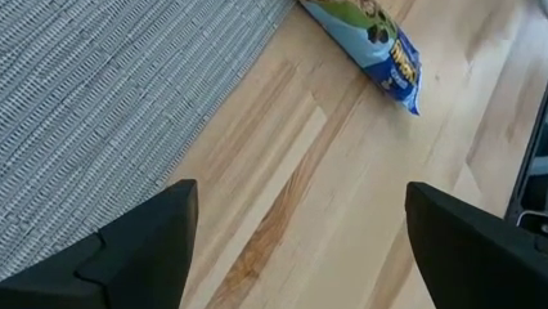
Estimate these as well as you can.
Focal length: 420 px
[request] Tell me the distance from the viewpoint to pixel column 413, row 169. Give it in mm.
[reply] 266mm
[request] Tell me the distance from the viewpoint to pixel column 268, row 56. Give it in mm.
[reply] 182mm
[request] Tell me the distance from the viewpoint to pixel column 25, row 88. Give it in mm.
[reply] 120mm
[request] Tell me the distance from the viewpoint to pixel column 234, row 210. Give it in mm.
[reply] 175mm
